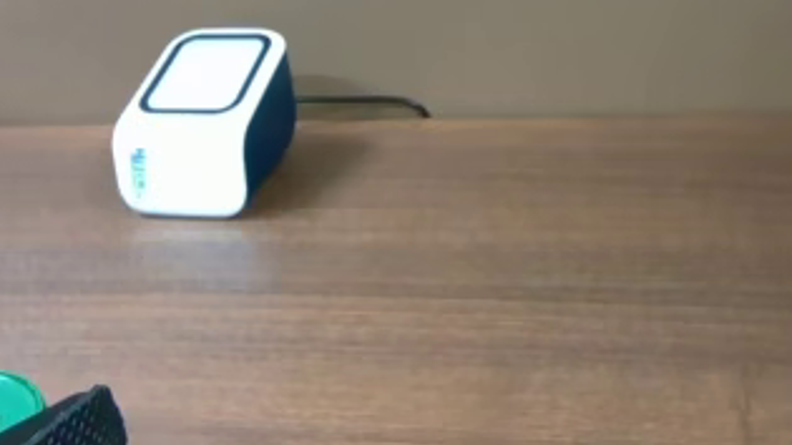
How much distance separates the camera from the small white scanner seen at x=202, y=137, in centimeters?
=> Roughly 50.2 cm.
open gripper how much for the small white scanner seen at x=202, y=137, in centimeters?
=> I'd put it at 11.2 cm.
